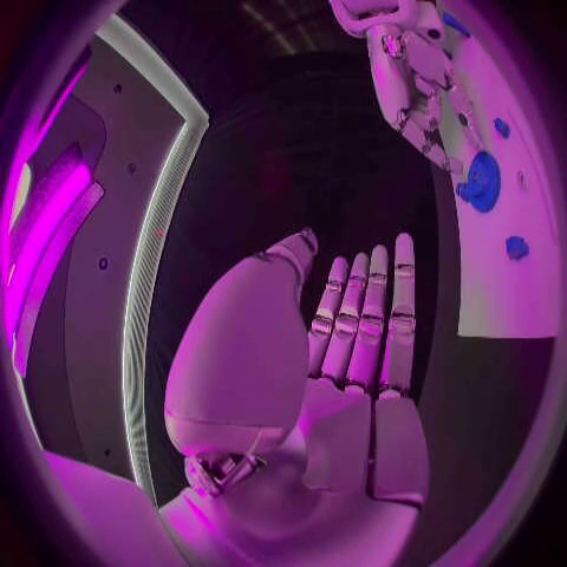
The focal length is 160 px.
(1) Pixel [201, 175] and pixel [201, 246]: which one is nearer to the camera?
Solution: pixel [201, 246]
(2) Which lies at a shorter distance from the camera: pixel [156, 385] or pixel [227, 229]?
Solution: pixel [227, 229]
(3) I need the actual distance from pixel [227, 229] to pixel [156, 385], not the on-screen one. Use metres.
Solution: 1.162 metres
(4) I need to know: is pixel [165, 350] over 2 metres from the camera? (Y/N)
Solution: N
